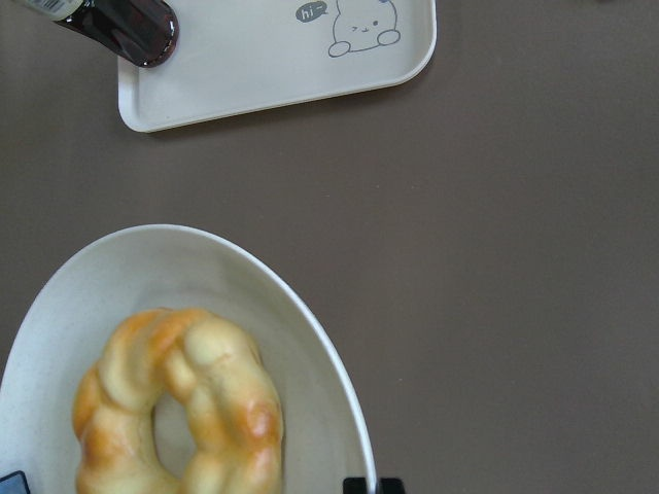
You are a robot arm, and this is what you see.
the point at (321, 478) or the point at (595, 217) nearer to camera
a) the point at (321, 478)
b) the point at (595, 217)
-> a
Between the point at (114, 324) and the point at (178, 403), which is nearer the lens?
a) the point at (178, 403)
b) the point at (114, 324)
-> a
For this image, determine the depth of the point at (182, 452).
a) 10.7 cm
b) 19.8 cm
c) 36.4 cm
-> b
How far away does the point at (116, 271) sit from the point where this was shot?
a) 21.5 cm
b) 11.0 cm
c) 5.7 cm
-> a
